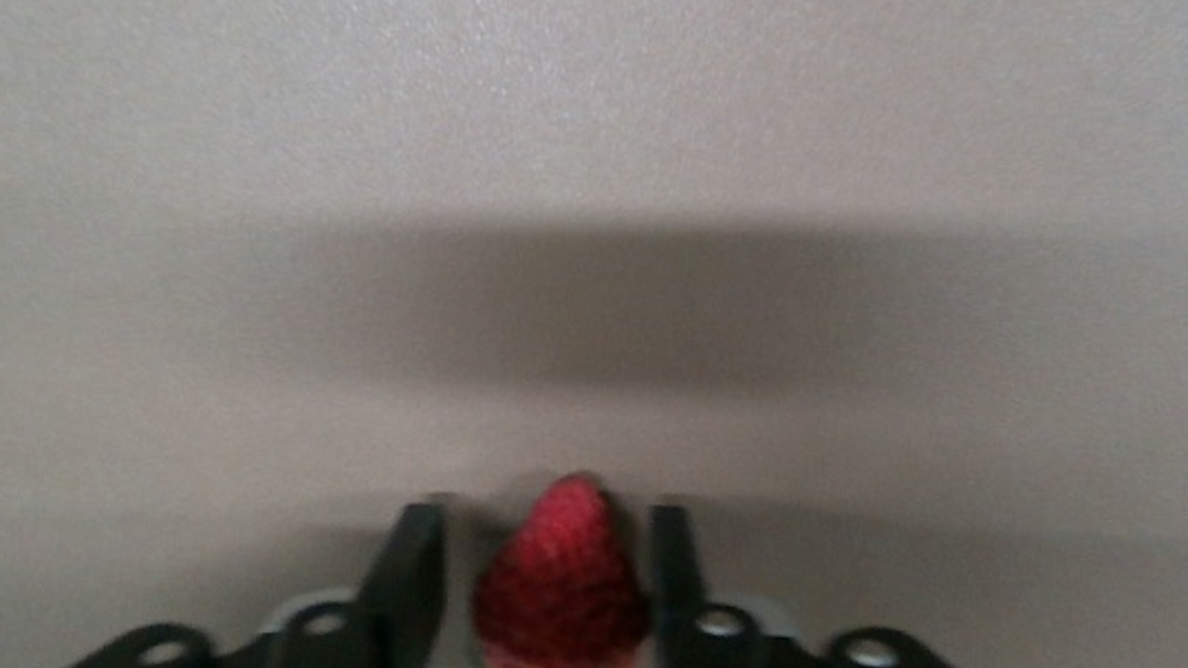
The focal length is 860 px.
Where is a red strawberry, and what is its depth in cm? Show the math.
Location: (560, 607)
Edges: (477, 630), (634, 571)
Span in pixels = sqrt((634 - 477)^2 + (630 - 571)^2) = 168 px
Actual span ≈ 2.7 cm
Depth = focal length * actual span / span in pixels = 860 * 2.7 / 168 = 13.8 cm
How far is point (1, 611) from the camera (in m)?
0.16
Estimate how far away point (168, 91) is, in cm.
15.0
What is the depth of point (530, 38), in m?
0.15
